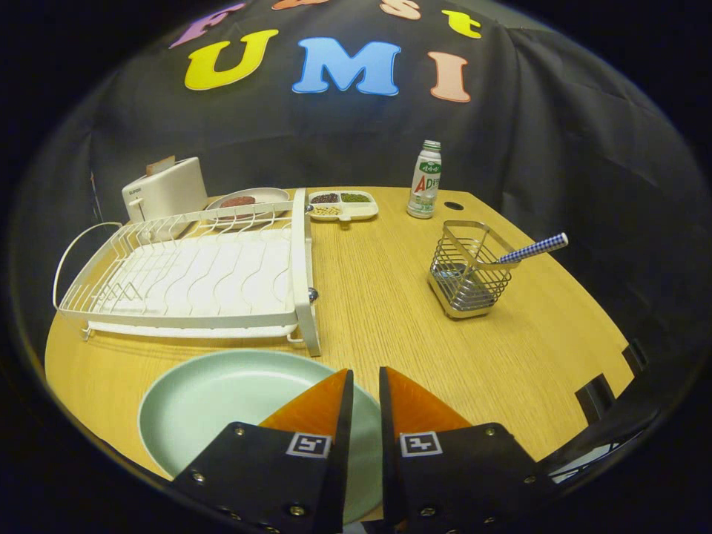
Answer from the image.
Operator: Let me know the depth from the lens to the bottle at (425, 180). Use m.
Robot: Roughly 0.460 m from the viewpoint.
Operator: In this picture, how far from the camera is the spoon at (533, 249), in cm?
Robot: About 21.6 cm.
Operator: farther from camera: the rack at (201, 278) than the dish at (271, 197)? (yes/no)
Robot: no
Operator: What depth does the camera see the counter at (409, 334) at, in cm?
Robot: Around 26.4 cm.
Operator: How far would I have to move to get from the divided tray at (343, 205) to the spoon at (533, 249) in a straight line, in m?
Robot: Around 0.398 m, point to point.
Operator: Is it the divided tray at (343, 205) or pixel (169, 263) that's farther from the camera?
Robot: The divided tray at (343, 205), it's more distant.
